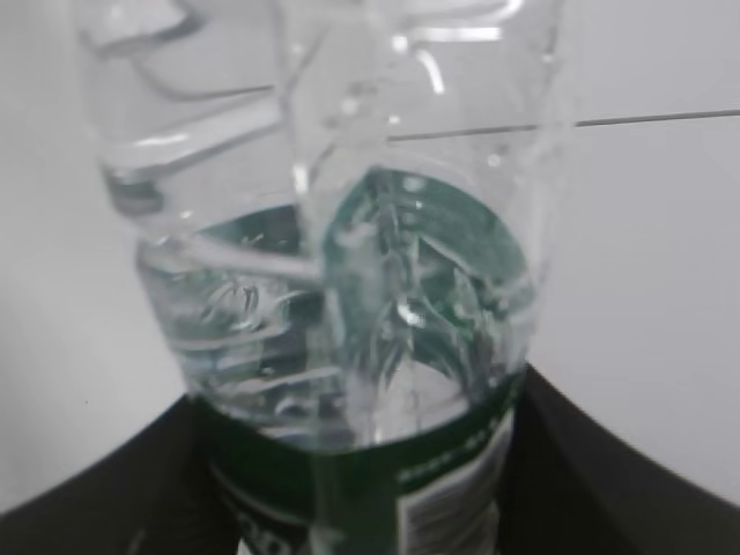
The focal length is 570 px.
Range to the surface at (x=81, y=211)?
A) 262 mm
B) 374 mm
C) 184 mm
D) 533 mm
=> A
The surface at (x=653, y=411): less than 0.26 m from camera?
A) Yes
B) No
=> B
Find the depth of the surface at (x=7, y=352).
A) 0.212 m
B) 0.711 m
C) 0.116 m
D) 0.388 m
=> A
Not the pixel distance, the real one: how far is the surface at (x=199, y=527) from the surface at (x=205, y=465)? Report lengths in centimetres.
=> 0.8 cm
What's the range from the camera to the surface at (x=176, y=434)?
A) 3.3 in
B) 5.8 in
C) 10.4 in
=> A
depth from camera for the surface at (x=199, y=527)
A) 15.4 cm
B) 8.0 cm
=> B
